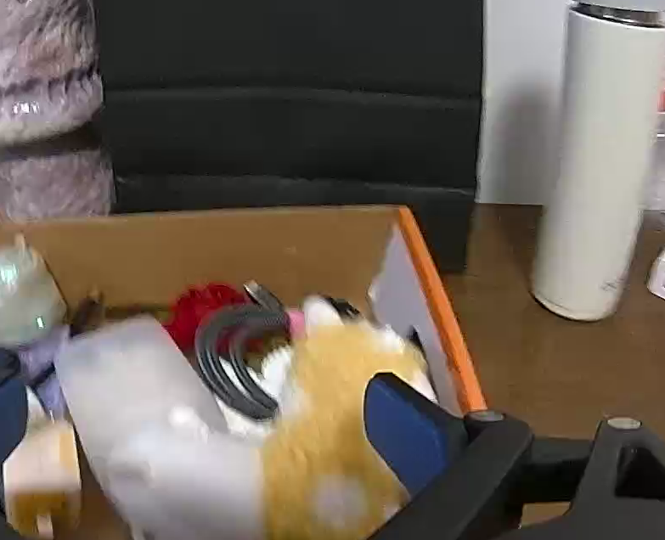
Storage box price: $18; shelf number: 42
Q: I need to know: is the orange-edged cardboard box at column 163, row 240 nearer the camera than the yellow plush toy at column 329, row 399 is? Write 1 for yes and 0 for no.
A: 0
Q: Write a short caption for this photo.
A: Robot gripper over a box of assorted items
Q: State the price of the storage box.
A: $18
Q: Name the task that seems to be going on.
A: Picking or placing items in a box
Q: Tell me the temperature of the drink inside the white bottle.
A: I can't tell the temperature of anything inside the bottle from a photo.
